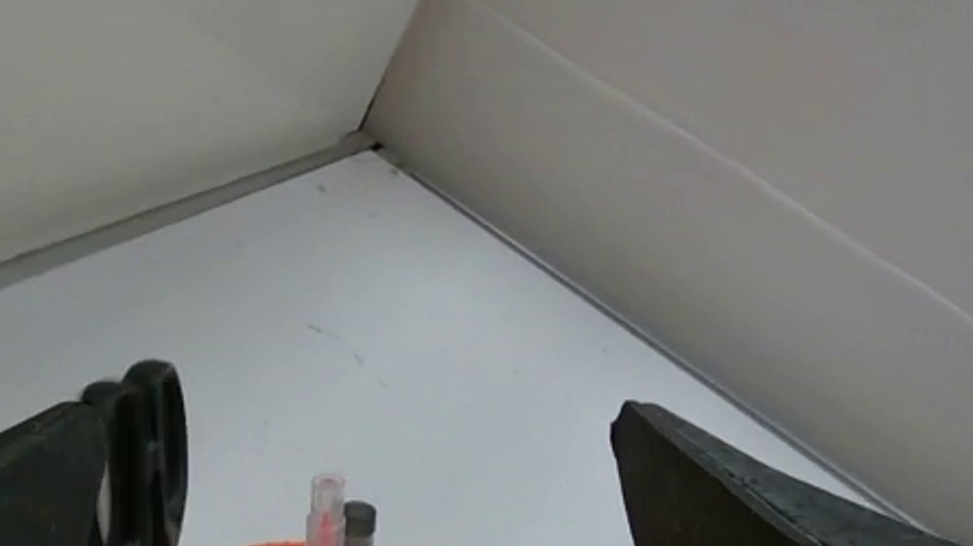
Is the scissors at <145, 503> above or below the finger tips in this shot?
below
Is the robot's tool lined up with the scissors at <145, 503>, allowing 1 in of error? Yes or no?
no
